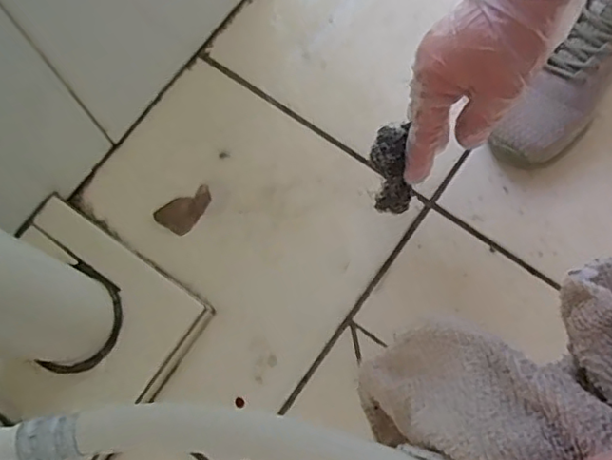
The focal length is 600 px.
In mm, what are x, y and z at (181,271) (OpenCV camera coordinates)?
(-115, 38, 562)

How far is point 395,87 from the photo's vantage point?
2.051 ft

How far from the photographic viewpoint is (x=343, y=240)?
0.561 meters

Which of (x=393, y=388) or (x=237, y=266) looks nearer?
(x=393, y=388)

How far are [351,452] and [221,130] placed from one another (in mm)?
450

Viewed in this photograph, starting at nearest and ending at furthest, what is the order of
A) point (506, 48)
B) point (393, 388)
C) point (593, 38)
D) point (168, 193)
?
1. point (393, 388)
2. point (506, 48)
3. point (593, 38)
4. point (168, 193)

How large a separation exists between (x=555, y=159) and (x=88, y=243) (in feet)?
1.435

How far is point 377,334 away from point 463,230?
125 mm

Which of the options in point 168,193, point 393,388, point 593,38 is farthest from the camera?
point 168,193

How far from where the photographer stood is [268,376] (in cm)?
53.0

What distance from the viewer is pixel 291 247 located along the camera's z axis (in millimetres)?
563

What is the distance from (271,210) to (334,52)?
0.589ft

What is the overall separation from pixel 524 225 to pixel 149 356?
0.354 m

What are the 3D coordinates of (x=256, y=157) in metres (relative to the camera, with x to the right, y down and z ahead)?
(-0.048, -0.071, 0.587)

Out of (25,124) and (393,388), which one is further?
(25,124)

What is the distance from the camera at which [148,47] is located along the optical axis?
1.871 feet

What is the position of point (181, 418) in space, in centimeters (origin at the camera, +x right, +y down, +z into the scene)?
(-10.6, 16.2, 51.9)

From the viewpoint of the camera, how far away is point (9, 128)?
585mm

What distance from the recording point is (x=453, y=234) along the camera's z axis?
0.558 meters

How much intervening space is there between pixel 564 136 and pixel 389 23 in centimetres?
21.4

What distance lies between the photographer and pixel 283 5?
0.639 meters

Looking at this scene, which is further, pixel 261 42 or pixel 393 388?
pixel 261 42

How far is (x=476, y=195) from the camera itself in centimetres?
56.2
